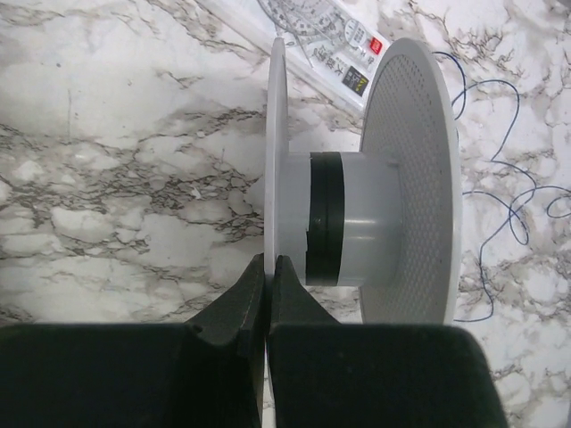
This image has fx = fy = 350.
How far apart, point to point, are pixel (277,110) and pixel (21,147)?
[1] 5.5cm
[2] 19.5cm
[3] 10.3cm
[2]
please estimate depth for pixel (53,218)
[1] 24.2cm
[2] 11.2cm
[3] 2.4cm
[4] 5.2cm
[1]
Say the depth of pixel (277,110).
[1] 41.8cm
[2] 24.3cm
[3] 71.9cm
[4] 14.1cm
[4]
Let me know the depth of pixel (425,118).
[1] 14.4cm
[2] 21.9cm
[1]
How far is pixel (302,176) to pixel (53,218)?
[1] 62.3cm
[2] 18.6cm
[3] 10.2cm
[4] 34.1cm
[2]
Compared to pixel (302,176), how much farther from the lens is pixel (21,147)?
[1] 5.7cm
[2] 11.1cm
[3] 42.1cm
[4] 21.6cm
[1]
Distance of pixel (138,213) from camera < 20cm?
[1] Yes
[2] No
[2]
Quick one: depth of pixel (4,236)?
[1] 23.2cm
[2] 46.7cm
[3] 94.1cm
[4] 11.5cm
[1]
